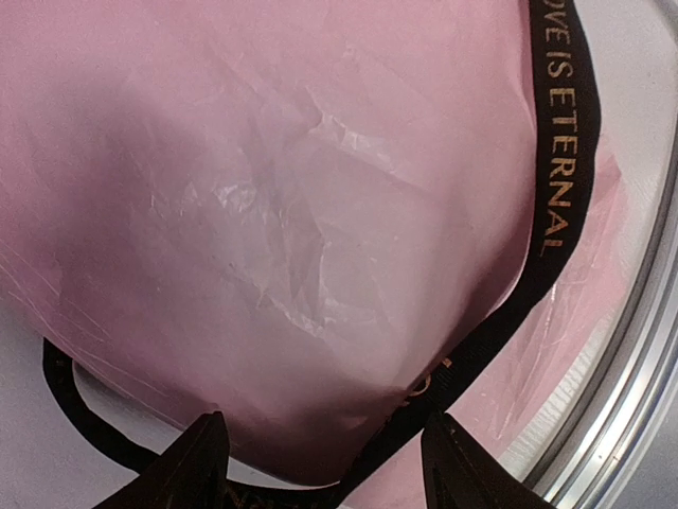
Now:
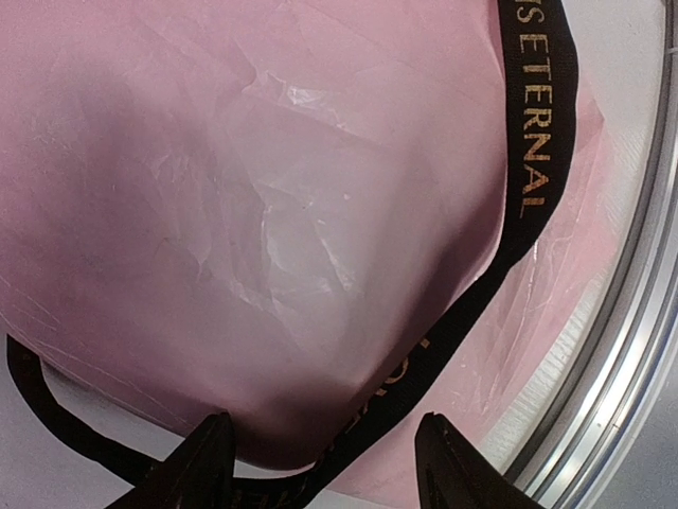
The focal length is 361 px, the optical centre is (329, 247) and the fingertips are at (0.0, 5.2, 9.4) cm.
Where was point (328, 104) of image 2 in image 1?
[383, 151]
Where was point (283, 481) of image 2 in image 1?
[310, 495]
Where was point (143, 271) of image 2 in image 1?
[204, 294]
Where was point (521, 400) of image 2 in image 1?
[530, 430]
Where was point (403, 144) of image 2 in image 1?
[445, 192]
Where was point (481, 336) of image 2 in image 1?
[501, 369]
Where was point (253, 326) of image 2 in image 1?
[304, 350]
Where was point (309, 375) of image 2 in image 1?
[348, 398]
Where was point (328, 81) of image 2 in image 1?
[384, 129]
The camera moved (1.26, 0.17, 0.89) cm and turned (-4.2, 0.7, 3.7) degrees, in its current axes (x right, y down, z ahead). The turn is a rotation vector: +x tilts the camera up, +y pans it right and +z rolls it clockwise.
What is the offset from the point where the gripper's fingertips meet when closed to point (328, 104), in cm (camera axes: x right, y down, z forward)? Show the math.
Match in image 1: (383, 151)
Lens distortion: small
Corrected for the turn = (383, 151) rotated by (4.2, -0.7, -3.7) degrees = (372, 119)
Parallax in x = 372 − 328 = 44 px
Pixels from centre = 372 − 329 = 43 px
Depth = (focal length × move right − pixels from centre × move ahead) ÷ parallax = (361 × 1.26 − 43 × 0.89) ÷ 44 = (454.86 − 38.27) ÷ 44 = 416.59 ÷ 44 = 9.5 cm
Right of the camera ≈ 0.0 cm
Down from the camera ≈ -4.0 cm
Offset = (right, down, depth) − fingertips = (0.0, -4.0, 9.5) − (0.0, 5.2, 9.4) = (0.0, -9.2, 0.1) cm
Is that point where the fingertips would close? no
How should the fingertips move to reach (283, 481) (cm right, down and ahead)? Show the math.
Match in image 1: (310, 495)
Lens distortion: too large to triangulate
Depth ≈ 10.2 cm
Right of the camera ≈ -1.5 cm
Down from the camera ≈ 7.8 cm
Offset = (right, down, depth) − fingertips = (-1.5, 7.8, 10.2) − (0.0, 5.2, 9.4) = (-1.5, 2.6, 0.8) cm
Is that point where the fingertips would close? no
